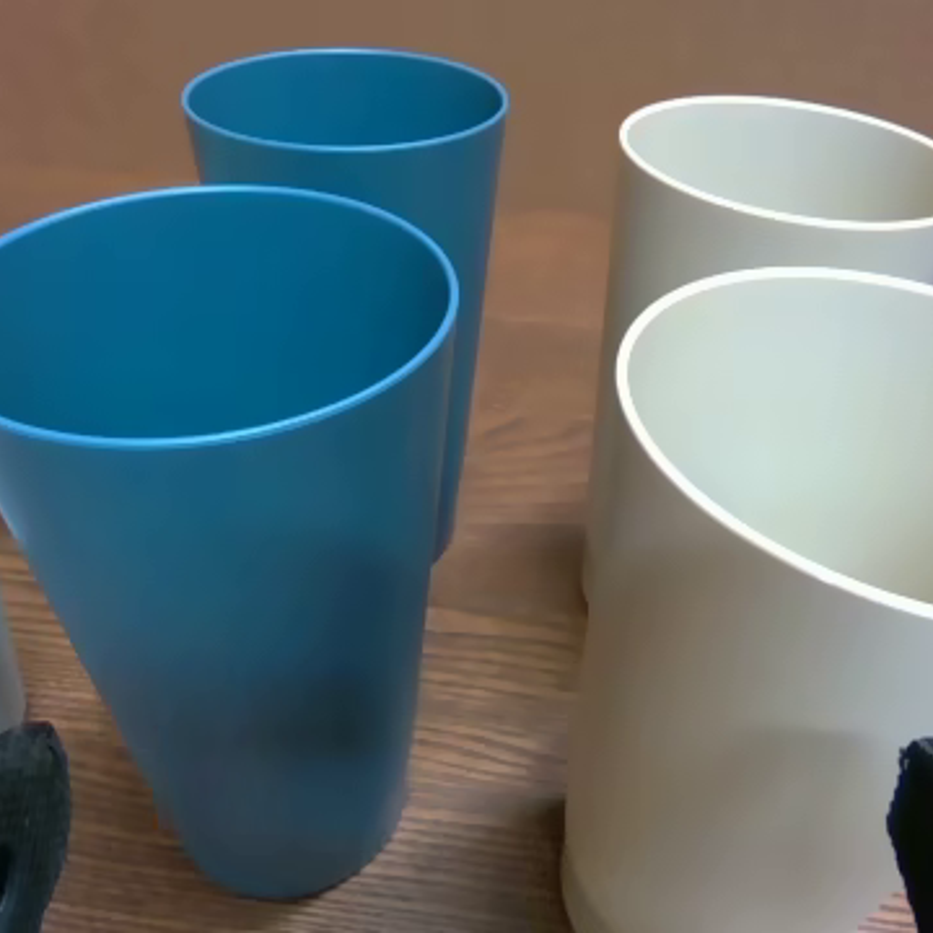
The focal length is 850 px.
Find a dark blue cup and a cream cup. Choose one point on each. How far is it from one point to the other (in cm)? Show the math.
Dark blue cup: pixel (213, 493), depth ≈ 12.0 cm
Cream cup: pixel (874, 597), depth ≈ 9.9 cm
Offset in the image plane ≈ 8.6 cm
Depth offset = 12.0 - 9.9 = 2.1 cm
Total distance = √(offset in the image plane² + depth offset²) = √(8.6² + 2.1²) = 8.9 cm
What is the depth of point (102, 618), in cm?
14.1
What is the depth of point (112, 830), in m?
0.239
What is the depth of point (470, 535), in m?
0.338
